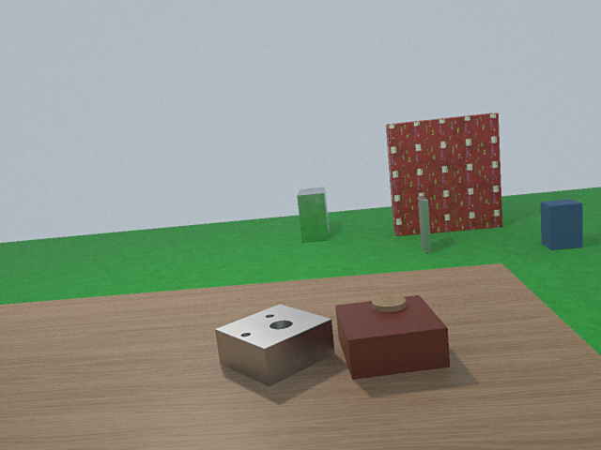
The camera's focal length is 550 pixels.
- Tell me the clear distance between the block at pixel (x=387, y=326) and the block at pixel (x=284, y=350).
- 11 millimeters.
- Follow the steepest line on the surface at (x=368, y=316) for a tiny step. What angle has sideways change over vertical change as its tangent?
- 90°.
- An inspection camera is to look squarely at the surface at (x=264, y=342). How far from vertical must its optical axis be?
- 1°.
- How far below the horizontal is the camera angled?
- 11°.
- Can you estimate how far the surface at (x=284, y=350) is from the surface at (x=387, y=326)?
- 130 millimeters.
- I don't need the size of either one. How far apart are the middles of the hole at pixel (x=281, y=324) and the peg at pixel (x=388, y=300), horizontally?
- 148 millimeters.
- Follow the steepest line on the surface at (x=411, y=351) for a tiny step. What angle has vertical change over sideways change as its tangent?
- 90°.
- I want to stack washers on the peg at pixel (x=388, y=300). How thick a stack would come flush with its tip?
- 7 millimeters.
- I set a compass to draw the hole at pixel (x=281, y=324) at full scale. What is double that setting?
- 31 millimeters.
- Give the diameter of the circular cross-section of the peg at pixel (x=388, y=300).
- 46 millimeters.
